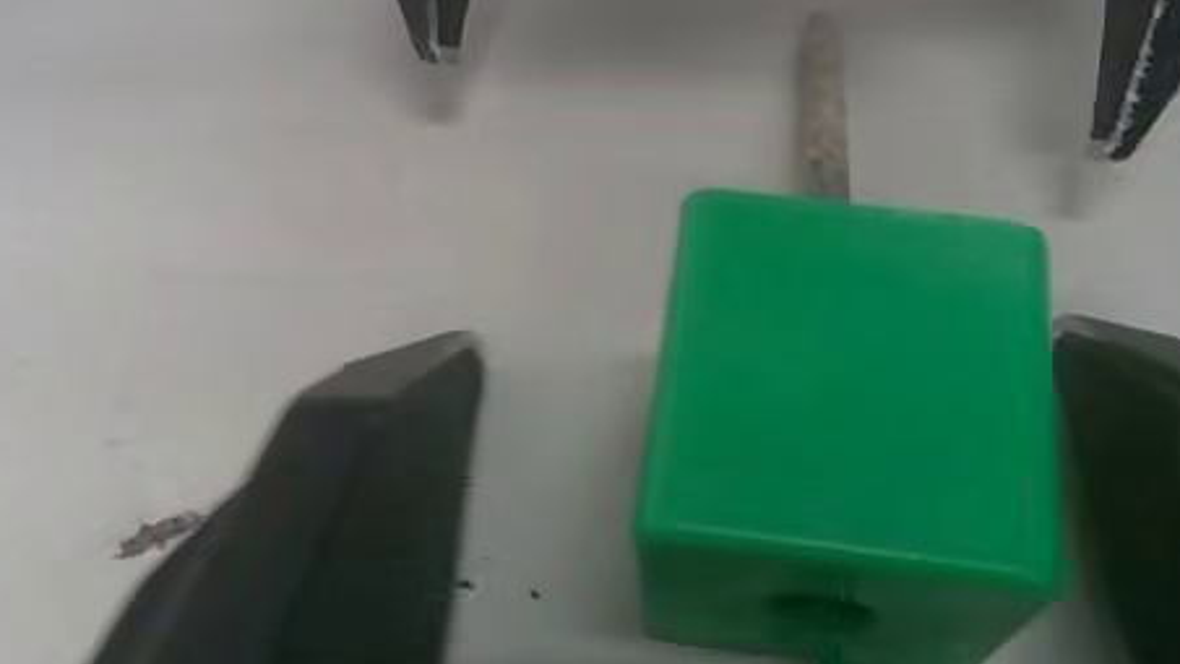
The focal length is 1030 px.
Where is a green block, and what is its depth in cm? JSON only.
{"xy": [853, 483], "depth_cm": 7.0}
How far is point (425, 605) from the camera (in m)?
0.078
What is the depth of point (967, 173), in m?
0.118
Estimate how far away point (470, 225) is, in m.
0.113
